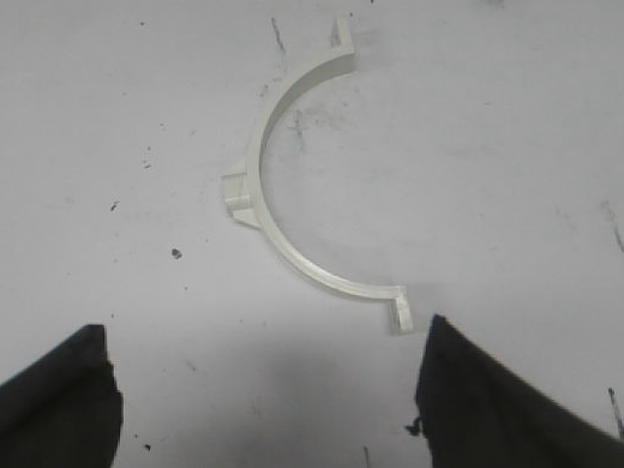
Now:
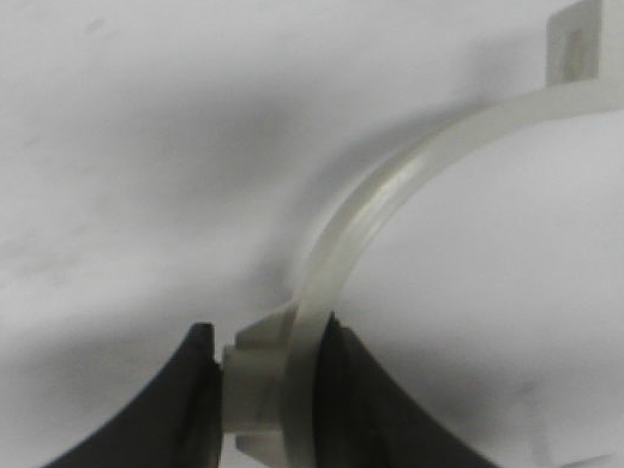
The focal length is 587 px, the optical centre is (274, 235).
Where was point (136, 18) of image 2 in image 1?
[384, 6]
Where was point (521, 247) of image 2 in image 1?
[593, 128]
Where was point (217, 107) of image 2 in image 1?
[423, 49]
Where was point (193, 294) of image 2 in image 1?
[407, 142]
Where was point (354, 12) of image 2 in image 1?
[495, 7]
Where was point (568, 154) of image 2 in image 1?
[615, 80]
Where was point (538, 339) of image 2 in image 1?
[607, 179]
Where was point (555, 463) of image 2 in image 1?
out of view
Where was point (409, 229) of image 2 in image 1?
[528, 115]
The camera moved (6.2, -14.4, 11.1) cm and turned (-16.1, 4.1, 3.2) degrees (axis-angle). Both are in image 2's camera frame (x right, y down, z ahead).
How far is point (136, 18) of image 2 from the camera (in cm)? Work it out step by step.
Same point in image 1: (384, 6)
Lens distortion: small
With the camera's turn undone = (384, 6) rotated by (16.1, -4.1, -3.2) degrees = (336, -216)
Disparity in y = -216 - 18 = -234 px
Pixels from centre = -216 - 235 = -451 px
Depth = (focal length * move down - pixels from centre * move ahead) / disparity = (587 * (-14.4) - (-451) * 11.1) / (-234) = (-8452.8 - (-5006.1)) / (-234) = -3446.7 / (-234) = 14.7 cm
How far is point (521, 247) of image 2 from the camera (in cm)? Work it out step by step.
Same point in image 1: (593, 128)
Lens distortion: small
With the camera's turn undone = (593, 128) rotated by (16.1, -4.1, -3.2) degrees = (557, -67)
Disparity in y = -67 - 247 = -314 px
Pixels from centre = -67 - 235 = -302 px
Depth = (focal length * move down - pixels from centre * move ahead) / disparity = (587 * (-14.4) - (-302) * 11.1) / (-314) = (-8452.8 - (-3352.2)) / (-314) = -5100.6 / (-314) = 16.2 cm
